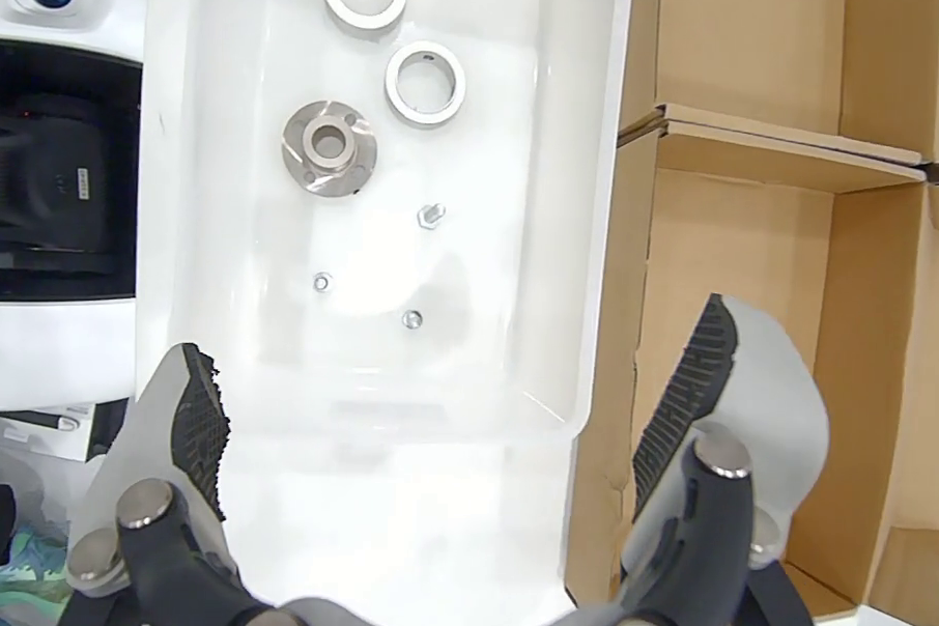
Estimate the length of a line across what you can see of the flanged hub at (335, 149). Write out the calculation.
Actual span ≈ 5.4 cm
Edge pixels: (282, 149), (376, 149)
Apparent span = 376 - 282 = 94 px
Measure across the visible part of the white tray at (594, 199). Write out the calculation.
Actual span ≈ 19.4 cm
Edge pixels: (185, 98), (614, 141)
Apparent span = √((614 - 185)² + (141 - 98)²) = 431 px
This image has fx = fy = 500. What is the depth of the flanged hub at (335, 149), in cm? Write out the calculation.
Depth = focal length × actual span / apparent span = 500 × 5.4 / 94 = 28.7 cm
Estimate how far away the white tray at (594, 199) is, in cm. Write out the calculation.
Depth = focal length × actual span / apparent span = 500 × 19.4 / 431 = 22.5 cm
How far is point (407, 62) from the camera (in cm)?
30.4
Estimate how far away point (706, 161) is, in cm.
32.5
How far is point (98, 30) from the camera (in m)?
0.546
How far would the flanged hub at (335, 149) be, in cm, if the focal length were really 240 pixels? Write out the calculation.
Depth = focal length × actual span / apparent span = 240 × 5.4 / 94 = 13.8 cm
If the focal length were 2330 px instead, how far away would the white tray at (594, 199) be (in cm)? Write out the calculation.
Depth = focal length × actual span / apparent span = 2330 × 19.4 / 431 = 104.9 cm
